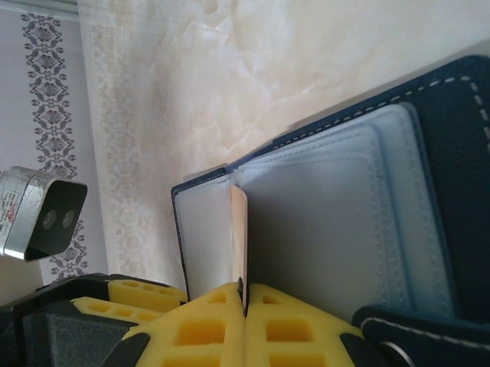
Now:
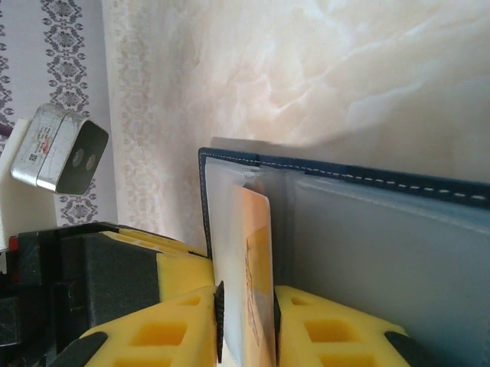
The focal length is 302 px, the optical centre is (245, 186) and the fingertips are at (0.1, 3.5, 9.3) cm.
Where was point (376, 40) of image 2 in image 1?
[285, 96]
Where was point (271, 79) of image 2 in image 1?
[220, 125]
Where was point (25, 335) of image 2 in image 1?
out of view
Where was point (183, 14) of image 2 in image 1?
[151, 68]
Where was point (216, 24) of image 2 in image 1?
[176, 78]
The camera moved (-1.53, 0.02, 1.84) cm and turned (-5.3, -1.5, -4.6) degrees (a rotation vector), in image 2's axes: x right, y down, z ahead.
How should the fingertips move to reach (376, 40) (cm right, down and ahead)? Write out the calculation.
Same point in image 1: (285, 96)
Lens distortion: small
Corrected for the turn = (285, 96) rotated by (5.3, 1.5, 4.6) degrees = (303, 68)
Shift in x = 303 − 376 = -73 px
Pixels from centre = 303 − 245 = 58 px
Depth = (focal length × move right − pixels from centre × move ahead) / shift = (302 × (-1.53) − 58 × 1.84) / (-73) = (-462.06 − 106.72) / (-73) = -568.78 / (-73) = 7.8 cm
Right of the camera = (x − centre x) × depth / focal length = (376 − 245) × 7.8 / 302 = 3.4 cm
Down from the camera = (y − centre y) × depth / focal length = (40 − 186) × 7.8 / 302 = -3.8 cm
Offset = (right, down, depth) − fingertips = (3.4, -3.8, 7.8) − (0.1, 3.5, 9.3) = (3.3, -7.3, -1.5) cm
Between the fingers? no
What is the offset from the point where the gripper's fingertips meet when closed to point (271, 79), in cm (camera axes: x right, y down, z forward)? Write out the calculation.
Same point in image 1: (220, 125)
Lens distortion: small
Corrected for the turn = (220, 125) rotated by (5.3, 1.5, 4.6) degrees = (234, 94)
Shift in x = 234 − 271 = -37 px
Pixels from centre = 234 − 245 = -11 px
Depth = (focal length × move right − pixels from centre × move ahead) / shift = (302 × (-1.53) − (-11) × 1.84) / (-37) = (-462.06 − (-20.24)) / (-37) = -441.82 / (-37) = 11.9 cm
Right of the camera = (x − centre x) × depth / focal length = (271 − 245) × 11.9 / 302 = 1.0 cm
Down from the camera = (y − centre y) × depth / focal length = (79 − 186) × 11.9 / 302 = -4.2 cm
Offset = (right, down, depth) − fingertips = (1.0, -4.2, 11.9) − (0.1, 3.5, 9.3) = (0.9, -7.7, 2.6) cm
Between the fingers? no
